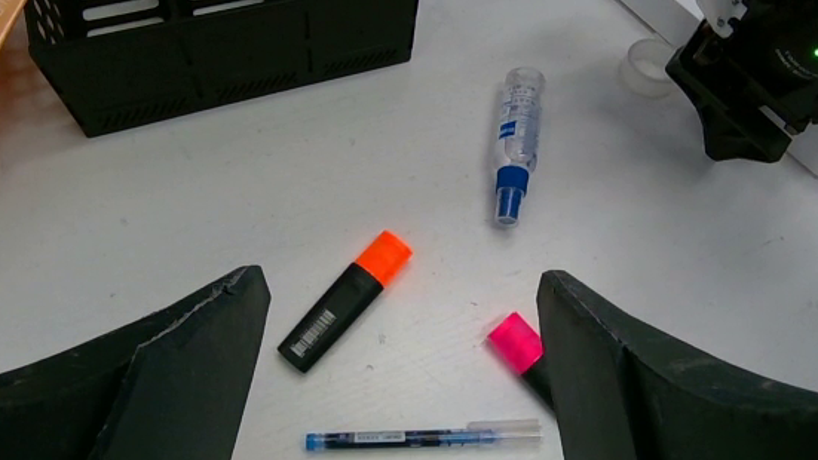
In a top-to-bottom list of what's in the photo, would the pink highlighter at (514,343) be placed after the blue-capped bottle at (514,144)?
yes
Counting the pink highlighter at (514,343) and the orange highlighter at (345,300), how many lie further right in the image than the orange highlighter at (345,300): one or none?
one
If image x increased to the left instead, would the x of the blue-capped bottle at (514,144) minus the x of the orange highlighter at (345,300) be positive or negative?
negative
If this picture were rotated 90 degrees counterclockwise, which of the orange highlighter at (345,300) or the blue-capped bottle at (514,144) would be further left?
the blue-capped bottle
